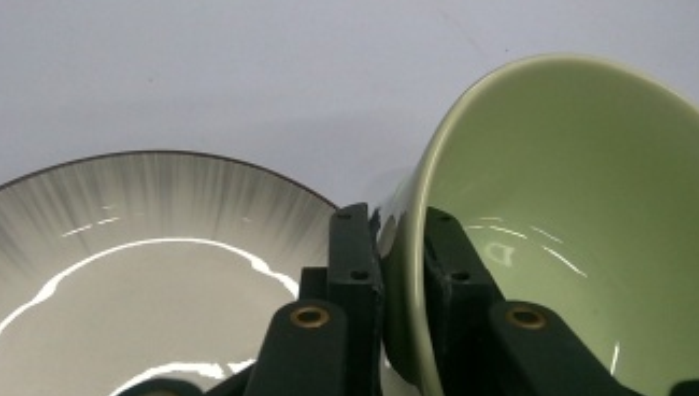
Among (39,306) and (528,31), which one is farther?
(528,31)

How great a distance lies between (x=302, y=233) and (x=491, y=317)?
5.19 inches

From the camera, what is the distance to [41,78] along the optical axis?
21.5 cm

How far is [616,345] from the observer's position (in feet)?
0.49

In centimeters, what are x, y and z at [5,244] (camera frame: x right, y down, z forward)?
(-11.6, 1.6, 15.4)

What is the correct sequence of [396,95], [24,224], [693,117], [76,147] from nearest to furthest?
[693,117] < [24,224] < [76,147] < [396,95]

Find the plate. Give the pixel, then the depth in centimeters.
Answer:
(89, 291), 16.6 centimeters

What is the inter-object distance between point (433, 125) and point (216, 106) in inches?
4.95

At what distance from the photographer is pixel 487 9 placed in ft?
1.24

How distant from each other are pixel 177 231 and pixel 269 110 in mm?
90

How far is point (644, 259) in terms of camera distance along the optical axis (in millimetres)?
141

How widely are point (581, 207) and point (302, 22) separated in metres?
0.21

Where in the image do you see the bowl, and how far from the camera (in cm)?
(596, 239), 14.9 cm

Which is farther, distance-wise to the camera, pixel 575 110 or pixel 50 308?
pixel 50 308

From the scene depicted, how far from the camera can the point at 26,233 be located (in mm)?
158

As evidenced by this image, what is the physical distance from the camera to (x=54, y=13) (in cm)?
23.8

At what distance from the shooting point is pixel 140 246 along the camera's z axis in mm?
179

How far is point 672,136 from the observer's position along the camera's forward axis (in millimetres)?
116

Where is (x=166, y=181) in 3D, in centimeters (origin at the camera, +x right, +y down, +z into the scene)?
(-7.1, -0.6, 18.1)
